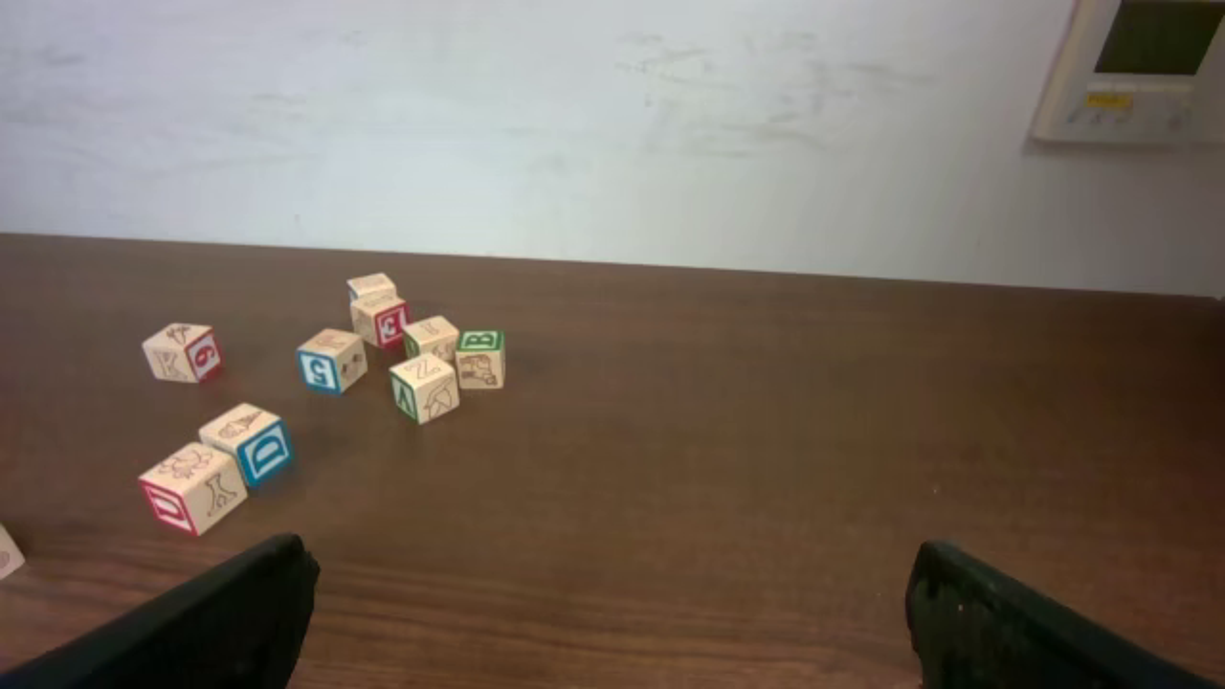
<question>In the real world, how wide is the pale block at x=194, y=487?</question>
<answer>1.8 inches</answer>
